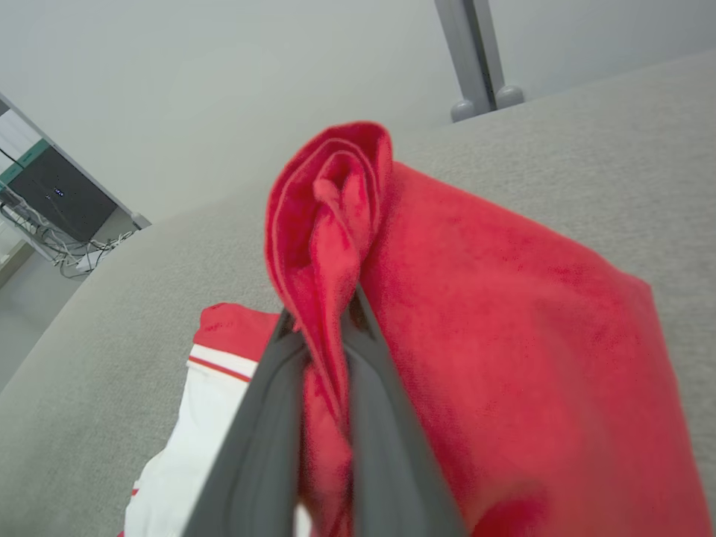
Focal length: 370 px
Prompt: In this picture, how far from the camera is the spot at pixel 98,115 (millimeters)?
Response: About 766 mm.

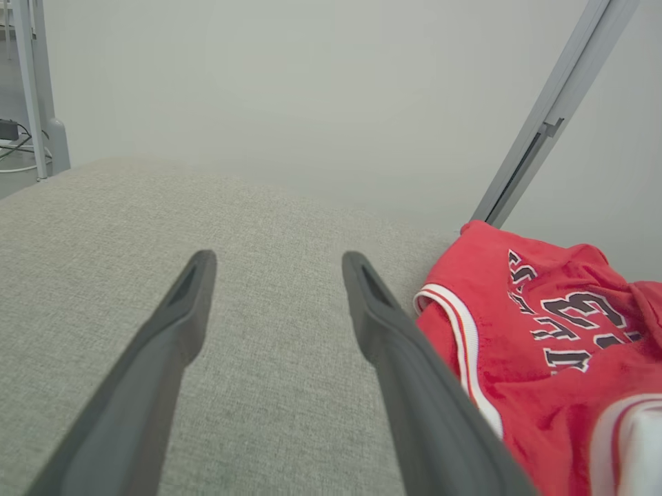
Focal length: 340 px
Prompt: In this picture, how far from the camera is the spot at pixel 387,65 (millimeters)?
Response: About 606 mm.

